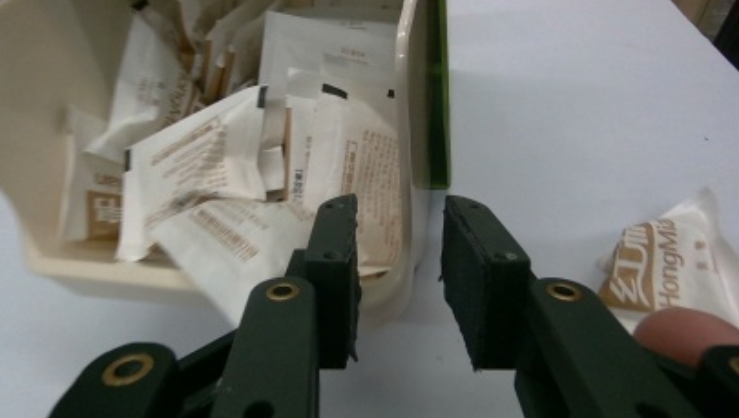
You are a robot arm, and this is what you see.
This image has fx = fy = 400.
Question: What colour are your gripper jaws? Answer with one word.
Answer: Black

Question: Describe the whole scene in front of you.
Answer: A pale plastic container full of white paper packets with brown printing sits on a white surface, and a green edge is visible along its right side. Another packet lies on the surface to the right, with a fingertip next to it. My two dark gripper jaws reach in from the bottom of the view.

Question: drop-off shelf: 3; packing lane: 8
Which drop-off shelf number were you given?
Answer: The drop-off shelf is number 3.

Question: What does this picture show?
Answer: It shows dark gripper jaws in front of a container of small printed packets, with one more packet lying outside it on a white surface.

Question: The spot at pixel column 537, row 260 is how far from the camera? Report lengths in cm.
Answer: 16.4

